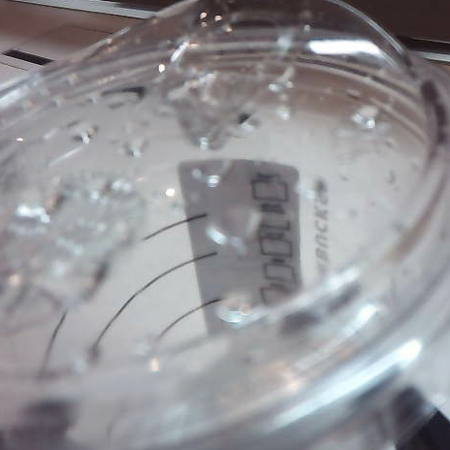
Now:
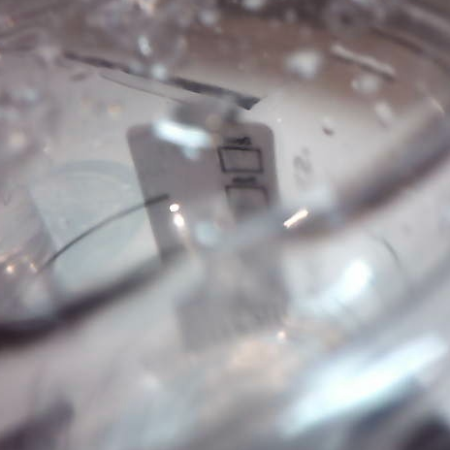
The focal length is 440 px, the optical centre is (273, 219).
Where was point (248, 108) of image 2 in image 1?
[243, 119]
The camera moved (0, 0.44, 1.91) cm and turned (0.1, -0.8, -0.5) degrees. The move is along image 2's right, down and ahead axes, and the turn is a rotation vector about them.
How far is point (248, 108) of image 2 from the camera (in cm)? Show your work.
Same point in image 1: (243, 119)
Lens distortion: small
Without the rotation = (243, 119) rotated by (-0.1, 0.8, 0.5) degrees = (250, 120)
Disparity in y = 120 - 108 = 12 px
Pixels from centre = 120 - 219 = -99 px
Depth = (focal length × move down - pixels from centre × move ahead) / disparity = (440 × 0.44 - (-99) × 1.91) / 12 = (193.6 - (-189.09)) / 12 = 382.69 / 12 = 31.9 cm
